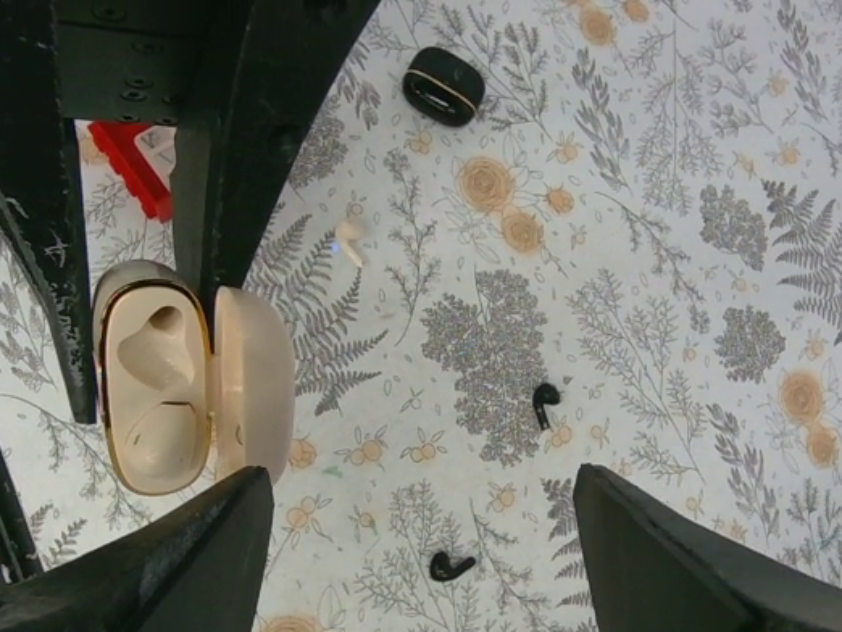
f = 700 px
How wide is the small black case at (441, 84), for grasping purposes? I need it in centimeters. 5 centimeters
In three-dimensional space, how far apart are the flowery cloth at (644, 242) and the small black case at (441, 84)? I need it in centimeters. 18 centimeters
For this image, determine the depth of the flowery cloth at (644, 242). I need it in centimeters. 51 centimeters
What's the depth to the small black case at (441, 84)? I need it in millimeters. 454 millimeters
